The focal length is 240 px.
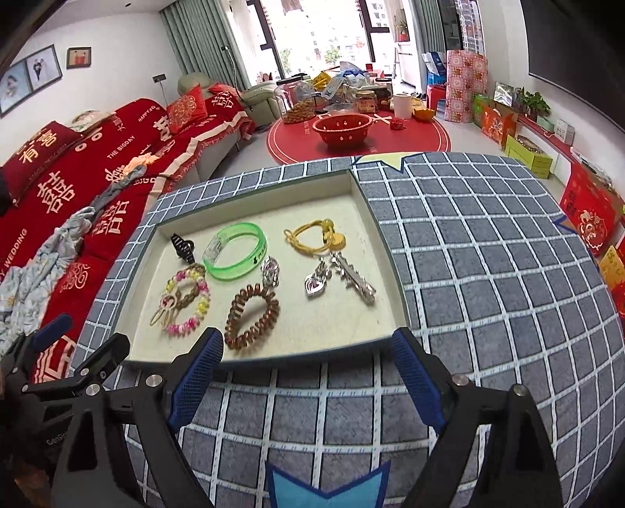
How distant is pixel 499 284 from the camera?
0.559 ft

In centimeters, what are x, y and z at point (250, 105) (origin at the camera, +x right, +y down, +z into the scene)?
(-53.4, -155.5, 189.6)

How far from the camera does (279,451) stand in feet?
0.440

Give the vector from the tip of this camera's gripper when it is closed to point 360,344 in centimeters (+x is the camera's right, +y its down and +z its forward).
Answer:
(3.2, 1.1, 1.2)

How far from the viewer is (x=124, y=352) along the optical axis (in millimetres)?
125

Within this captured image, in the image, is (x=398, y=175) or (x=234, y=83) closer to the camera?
(x=398, y=175)

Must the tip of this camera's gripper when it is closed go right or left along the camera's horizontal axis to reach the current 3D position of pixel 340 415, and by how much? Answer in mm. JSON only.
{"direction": "right", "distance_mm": 23}

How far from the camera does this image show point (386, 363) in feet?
0.525

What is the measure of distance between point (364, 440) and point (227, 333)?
0.455ft

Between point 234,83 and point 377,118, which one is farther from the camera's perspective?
point 234,83

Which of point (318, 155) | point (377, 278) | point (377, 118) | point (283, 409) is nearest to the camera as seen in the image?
point (283, 409)

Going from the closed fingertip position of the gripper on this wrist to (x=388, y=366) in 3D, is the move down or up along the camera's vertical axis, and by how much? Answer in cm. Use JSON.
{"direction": "down", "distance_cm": 3.6}

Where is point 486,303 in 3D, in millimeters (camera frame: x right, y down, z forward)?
(156, 32, 164)

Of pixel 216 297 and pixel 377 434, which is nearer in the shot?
pixel 377 434

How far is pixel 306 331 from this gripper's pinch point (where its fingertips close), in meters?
0.063

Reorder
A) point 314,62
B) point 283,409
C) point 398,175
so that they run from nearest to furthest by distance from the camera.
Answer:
point 283,409, point 398,175, point 314,62

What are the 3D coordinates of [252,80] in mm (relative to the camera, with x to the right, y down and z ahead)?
(-744, -2614, 2567)

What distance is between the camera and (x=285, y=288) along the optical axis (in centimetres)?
22.1

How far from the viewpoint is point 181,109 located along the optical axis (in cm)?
153.8

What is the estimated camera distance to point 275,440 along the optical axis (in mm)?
140

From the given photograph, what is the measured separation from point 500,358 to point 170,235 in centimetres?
42.3

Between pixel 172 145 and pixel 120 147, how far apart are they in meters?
0.469

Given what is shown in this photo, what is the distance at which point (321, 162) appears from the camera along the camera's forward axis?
371 mm

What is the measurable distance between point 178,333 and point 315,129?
2.080ft

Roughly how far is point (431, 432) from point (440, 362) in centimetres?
9.2

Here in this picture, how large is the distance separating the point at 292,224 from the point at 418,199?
15.8 centimetres

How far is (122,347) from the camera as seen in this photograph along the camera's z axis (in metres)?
0.125
